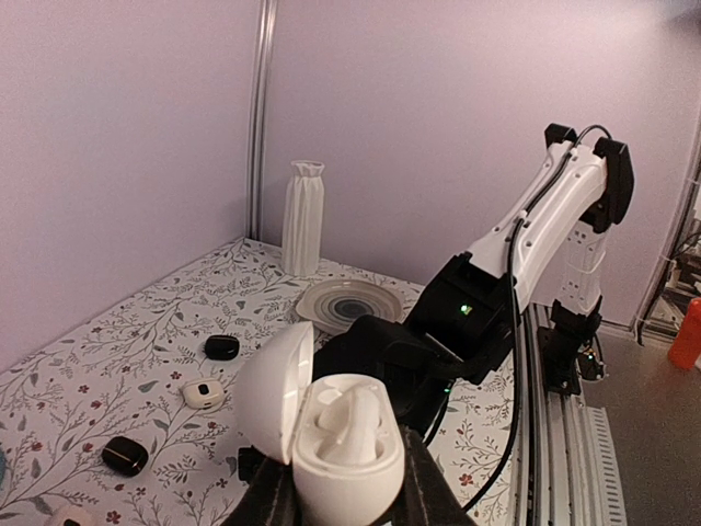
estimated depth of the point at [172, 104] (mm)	625
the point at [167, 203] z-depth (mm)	691
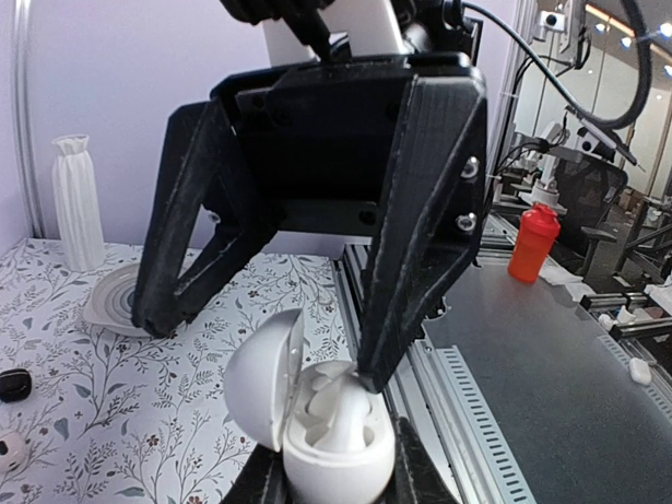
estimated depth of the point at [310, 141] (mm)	128
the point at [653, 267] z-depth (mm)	2370
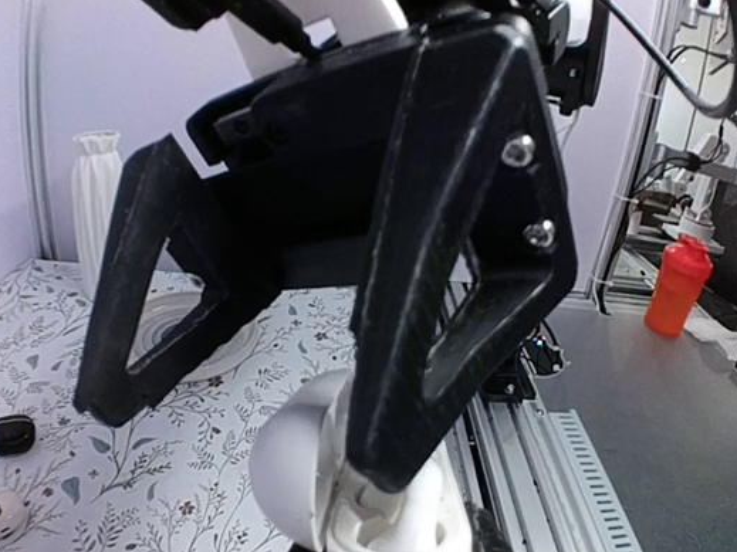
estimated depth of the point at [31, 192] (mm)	720
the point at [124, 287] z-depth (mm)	110
